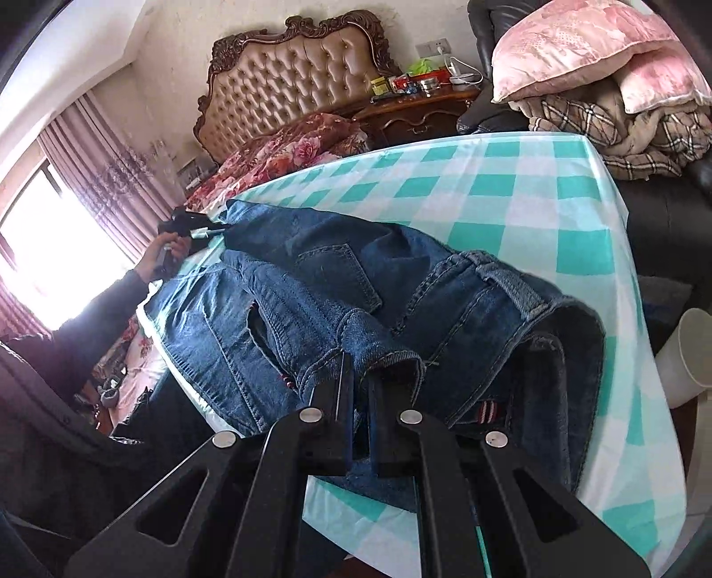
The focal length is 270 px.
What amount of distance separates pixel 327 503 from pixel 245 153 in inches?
80.69

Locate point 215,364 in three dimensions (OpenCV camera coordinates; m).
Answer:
(-0.180, 0.087, 0.305)

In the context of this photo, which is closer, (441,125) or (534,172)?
(534,172)

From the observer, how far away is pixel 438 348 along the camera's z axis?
152mm

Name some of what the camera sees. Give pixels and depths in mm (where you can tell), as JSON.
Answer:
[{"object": "white bin", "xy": [690, 356]}, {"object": "padded headboard", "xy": [293, 75], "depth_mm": 1283}, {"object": "green-checked cloth", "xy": [512, 187], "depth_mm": 278}, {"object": "plaid blanket", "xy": [623, 129]}]

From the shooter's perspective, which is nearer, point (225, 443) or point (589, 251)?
point (225, 443)

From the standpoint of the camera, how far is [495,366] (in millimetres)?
127

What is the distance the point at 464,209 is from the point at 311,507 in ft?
1.082

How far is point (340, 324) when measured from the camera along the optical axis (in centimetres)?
15.2

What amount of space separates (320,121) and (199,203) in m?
0.911

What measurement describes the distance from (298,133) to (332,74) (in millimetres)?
441

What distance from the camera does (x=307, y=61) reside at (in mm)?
1163

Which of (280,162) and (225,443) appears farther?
(280,162)

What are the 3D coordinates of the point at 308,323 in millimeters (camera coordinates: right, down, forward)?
(-30, 17, 165)

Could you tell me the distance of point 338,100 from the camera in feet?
4.418

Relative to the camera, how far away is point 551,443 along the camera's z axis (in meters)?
0.102

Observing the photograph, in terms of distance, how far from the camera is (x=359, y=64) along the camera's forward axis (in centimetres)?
109.2

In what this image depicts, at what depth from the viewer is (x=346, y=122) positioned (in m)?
1.218
